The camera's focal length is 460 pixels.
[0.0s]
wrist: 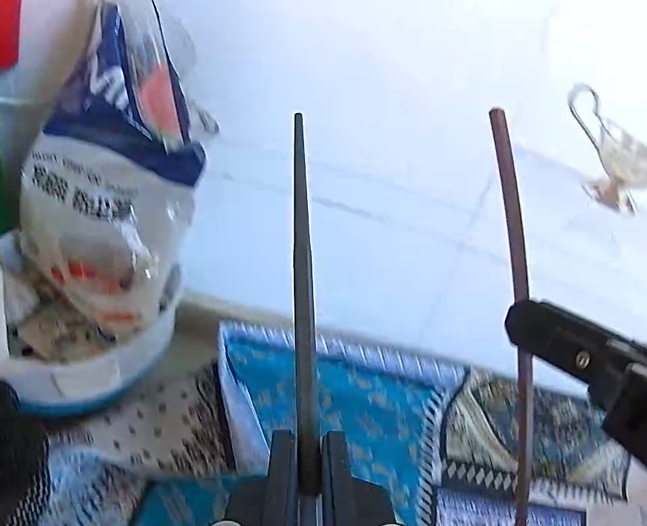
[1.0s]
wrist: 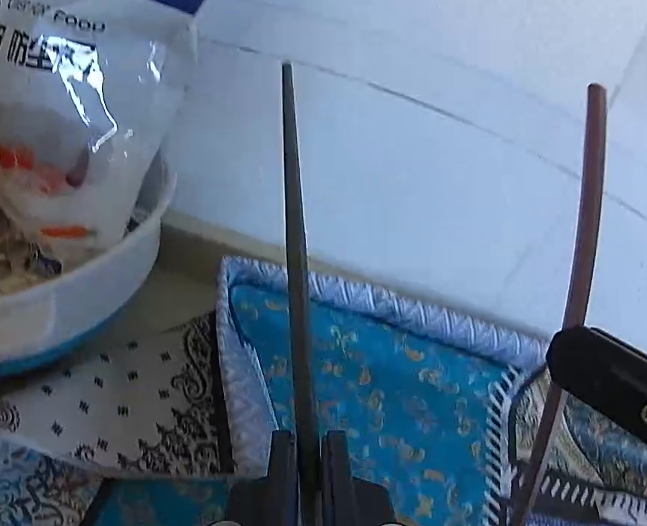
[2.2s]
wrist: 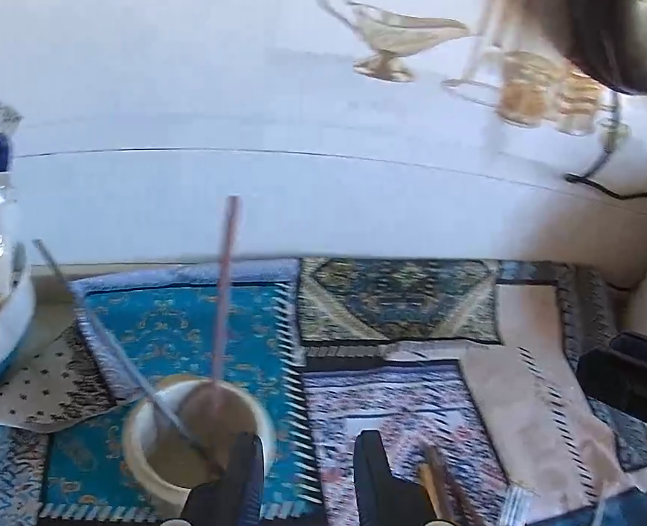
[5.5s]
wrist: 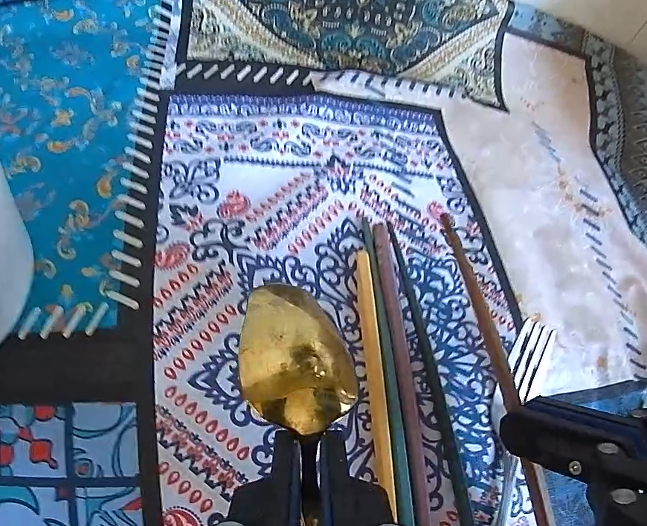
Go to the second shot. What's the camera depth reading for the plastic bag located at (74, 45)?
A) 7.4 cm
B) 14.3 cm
B

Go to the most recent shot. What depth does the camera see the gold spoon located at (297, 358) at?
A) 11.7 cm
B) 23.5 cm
A

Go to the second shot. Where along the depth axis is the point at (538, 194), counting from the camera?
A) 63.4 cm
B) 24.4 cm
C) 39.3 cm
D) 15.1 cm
B

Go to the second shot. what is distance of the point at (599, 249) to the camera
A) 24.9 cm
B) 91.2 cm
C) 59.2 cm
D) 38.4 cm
A

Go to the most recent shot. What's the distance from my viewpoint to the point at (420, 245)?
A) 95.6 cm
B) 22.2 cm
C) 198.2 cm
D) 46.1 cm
B

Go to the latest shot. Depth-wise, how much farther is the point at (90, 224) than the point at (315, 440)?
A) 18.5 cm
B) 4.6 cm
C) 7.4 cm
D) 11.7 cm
C

